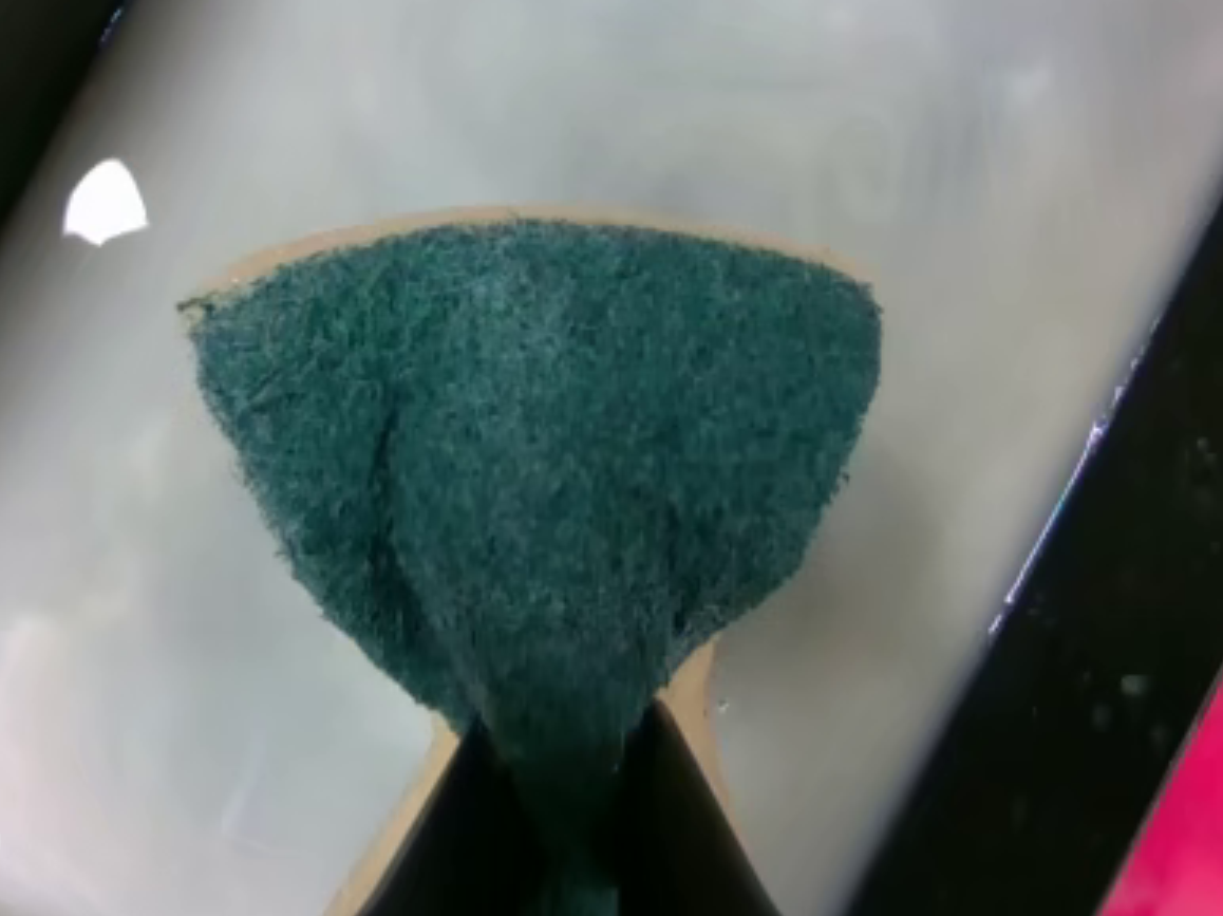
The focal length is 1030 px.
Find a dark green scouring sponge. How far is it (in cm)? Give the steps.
Pixel: (537, 404)
Endpoints: (367, 651), (878, 328)
Size in the image = sqrt((878 - 367)**2 + (651 - 328)**2) = 605 px
Physical size ~ 5.0 cm
Depth = focal length * physical size / size in the image = 1030 * 5.0 / 605 = 8.5 cm
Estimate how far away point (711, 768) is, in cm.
17.3
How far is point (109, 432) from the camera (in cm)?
15.4
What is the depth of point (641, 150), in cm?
16.4
